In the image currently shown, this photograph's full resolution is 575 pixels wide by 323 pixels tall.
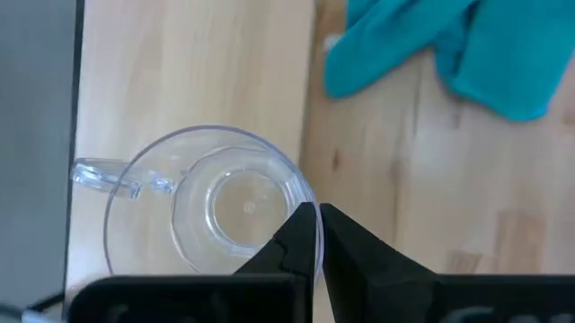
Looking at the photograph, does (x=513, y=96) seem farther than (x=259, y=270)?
Yes

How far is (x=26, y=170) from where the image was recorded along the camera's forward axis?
5.278ft

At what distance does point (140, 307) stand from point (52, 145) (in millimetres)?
1985

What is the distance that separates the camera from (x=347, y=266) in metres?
0.069

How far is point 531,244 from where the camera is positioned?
1.043ft

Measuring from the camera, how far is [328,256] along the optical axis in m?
0.088

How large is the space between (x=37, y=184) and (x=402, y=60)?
1996 mm

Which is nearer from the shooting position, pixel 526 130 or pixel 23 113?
pixel 526 130

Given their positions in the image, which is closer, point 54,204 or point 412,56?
point 412,56

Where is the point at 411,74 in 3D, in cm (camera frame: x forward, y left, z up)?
(33.6, -14.1, 10.5)

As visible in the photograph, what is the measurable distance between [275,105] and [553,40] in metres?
0.283

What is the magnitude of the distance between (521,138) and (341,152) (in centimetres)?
19.8

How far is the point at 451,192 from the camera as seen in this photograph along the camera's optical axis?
338mm

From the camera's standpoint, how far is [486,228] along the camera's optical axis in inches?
12.93

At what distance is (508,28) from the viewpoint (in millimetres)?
282

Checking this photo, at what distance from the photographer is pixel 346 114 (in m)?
0.365

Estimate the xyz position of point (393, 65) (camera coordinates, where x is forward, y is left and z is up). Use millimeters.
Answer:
(315, -112, 108)
